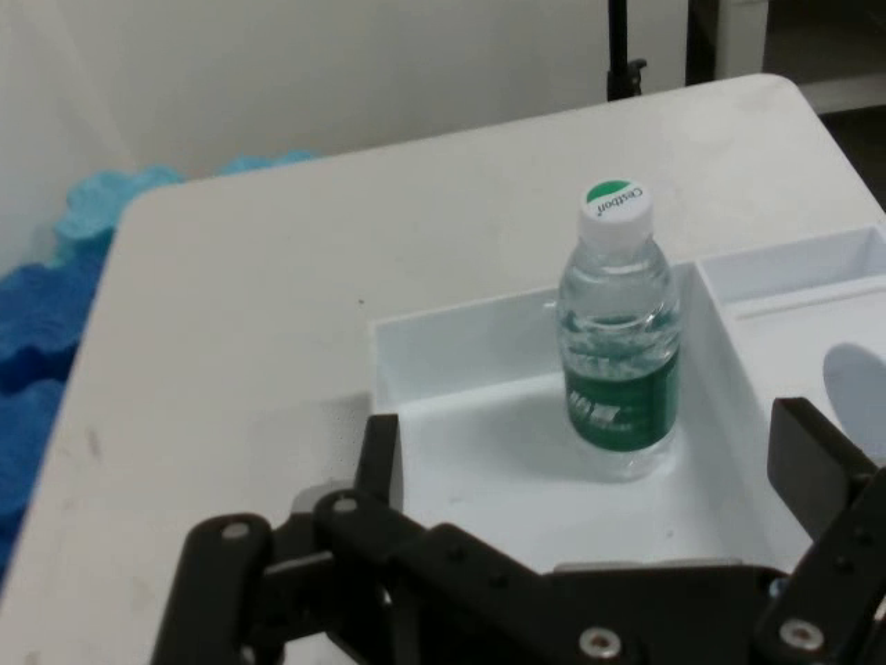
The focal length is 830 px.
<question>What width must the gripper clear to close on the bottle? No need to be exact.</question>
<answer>0.06 m</answer>
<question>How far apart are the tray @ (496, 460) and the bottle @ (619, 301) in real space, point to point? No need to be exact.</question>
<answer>0.14 m</answer>
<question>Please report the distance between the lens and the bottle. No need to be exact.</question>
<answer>0.37 m</answer>
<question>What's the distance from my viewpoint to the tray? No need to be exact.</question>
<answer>0.48 m</answer>
